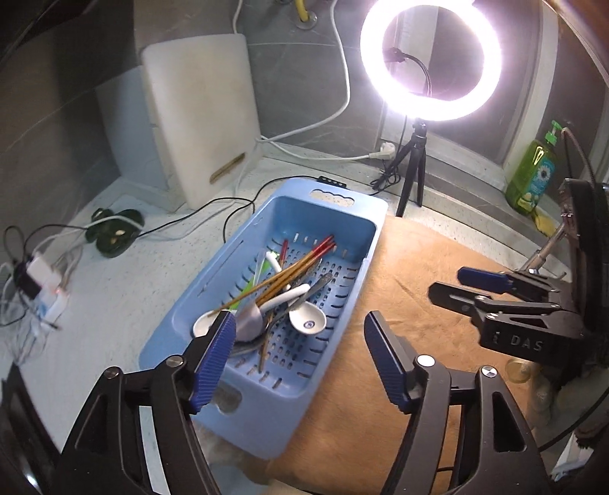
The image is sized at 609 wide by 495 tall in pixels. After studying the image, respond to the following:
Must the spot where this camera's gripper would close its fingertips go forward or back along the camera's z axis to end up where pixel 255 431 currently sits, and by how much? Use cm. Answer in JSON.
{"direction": "forward", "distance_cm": 2.4}

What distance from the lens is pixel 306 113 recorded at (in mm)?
488

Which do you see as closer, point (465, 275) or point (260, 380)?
point (465, 275)

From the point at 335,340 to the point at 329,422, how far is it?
0.317ft

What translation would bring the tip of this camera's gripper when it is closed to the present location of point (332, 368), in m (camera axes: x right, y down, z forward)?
(0.038, 0.096, 0.113)

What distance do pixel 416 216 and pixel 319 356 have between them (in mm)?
391

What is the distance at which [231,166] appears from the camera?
511 mm

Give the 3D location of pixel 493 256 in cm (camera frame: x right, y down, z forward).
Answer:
(46.8, 0.8, 42.2)

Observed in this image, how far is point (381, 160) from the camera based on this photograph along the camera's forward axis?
488 mm

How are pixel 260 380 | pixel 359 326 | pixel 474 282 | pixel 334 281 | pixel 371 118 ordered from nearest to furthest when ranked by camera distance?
pixel 474 282
pixel 260 380
pixel 359 326
pixel 334 281
pixel 371 118

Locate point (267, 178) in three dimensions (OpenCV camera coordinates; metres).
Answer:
(-0.080, -0.181, 0.543)

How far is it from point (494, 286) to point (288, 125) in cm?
55.1

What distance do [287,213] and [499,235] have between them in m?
0.547

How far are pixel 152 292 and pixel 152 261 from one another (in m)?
0.069

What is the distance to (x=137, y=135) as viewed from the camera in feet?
1.118

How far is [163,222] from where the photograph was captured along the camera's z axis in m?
0.431

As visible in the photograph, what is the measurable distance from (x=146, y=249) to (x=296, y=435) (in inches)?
15.83

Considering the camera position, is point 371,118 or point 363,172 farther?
point 363,172

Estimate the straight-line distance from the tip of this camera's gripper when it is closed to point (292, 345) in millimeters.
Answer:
174

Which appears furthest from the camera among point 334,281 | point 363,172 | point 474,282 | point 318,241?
point 363,172

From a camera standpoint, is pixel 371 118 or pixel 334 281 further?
pixel 371 118

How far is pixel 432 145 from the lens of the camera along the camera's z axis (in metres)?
0.506

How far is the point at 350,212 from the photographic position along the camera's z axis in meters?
0.338

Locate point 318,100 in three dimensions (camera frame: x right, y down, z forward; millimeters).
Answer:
(42, -349, 454)

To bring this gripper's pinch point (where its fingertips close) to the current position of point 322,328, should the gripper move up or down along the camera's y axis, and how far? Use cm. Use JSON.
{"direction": "down", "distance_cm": 5.4}

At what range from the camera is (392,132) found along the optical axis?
532 millimetres

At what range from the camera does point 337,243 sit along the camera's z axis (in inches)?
15.00
